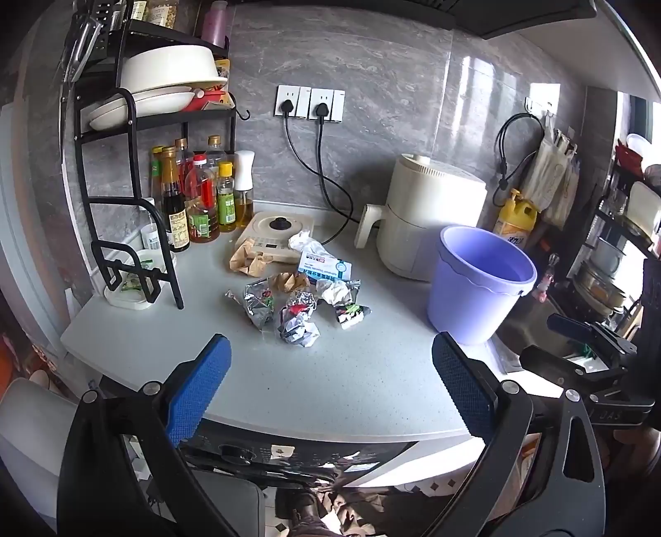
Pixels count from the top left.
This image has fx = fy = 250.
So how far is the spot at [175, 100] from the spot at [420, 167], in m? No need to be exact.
0.45
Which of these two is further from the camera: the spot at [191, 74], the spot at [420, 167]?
spot at [420, 167]
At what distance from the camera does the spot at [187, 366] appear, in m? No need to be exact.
0.08
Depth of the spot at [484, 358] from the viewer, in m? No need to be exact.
0.39
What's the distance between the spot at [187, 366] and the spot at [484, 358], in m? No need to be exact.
0.48
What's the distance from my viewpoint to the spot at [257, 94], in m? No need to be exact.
0.54
